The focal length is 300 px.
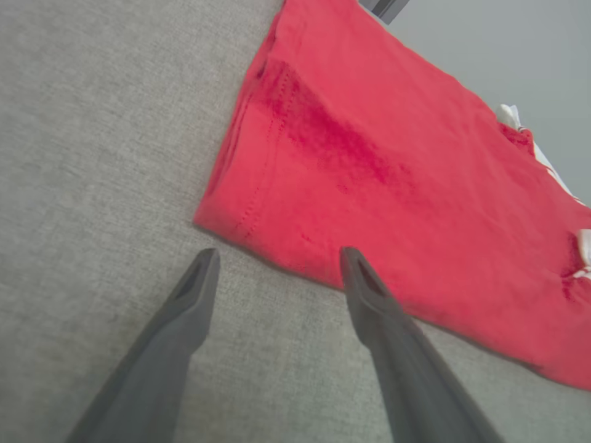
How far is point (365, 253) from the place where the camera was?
13.2cm

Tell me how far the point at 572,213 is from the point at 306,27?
0.293 m

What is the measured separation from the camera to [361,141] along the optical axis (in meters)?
0.145

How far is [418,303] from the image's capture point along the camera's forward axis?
13.8cm

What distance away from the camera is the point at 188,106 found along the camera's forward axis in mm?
124

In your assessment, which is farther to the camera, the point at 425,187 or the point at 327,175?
the point at 425,187

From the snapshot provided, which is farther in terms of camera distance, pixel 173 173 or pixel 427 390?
pixel 173 173

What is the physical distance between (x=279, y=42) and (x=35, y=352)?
0.159 m

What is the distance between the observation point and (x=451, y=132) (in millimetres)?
225

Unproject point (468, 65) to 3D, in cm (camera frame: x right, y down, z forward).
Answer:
(32.7, -29.5, 57.2)

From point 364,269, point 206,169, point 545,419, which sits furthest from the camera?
point 545,419

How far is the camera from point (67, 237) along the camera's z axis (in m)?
0.089

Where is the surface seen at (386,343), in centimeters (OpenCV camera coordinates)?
(2.1, 2.9, 7.2)

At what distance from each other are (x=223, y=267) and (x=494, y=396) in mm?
153

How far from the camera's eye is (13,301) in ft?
0.257

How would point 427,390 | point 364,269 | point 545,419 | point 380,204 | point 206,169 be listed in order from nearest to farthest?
point 427,390
point 364,269
point 206,169
point 380,204
point 545,419

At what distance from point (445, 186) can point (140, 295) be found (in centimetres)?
15.9

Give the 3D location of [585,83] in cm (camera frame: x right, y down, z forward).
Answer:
(53.1, -25.2, 54.6)

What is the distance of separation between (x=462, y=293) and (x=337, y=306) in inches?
2.71

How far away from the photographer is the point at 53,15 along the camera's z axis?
4.31 inches

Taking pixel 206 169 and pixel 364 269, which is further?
pixel 206 169

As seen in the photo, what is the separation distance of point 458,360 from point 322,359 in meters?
0.078

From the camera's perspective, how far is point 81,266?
88 millimetres
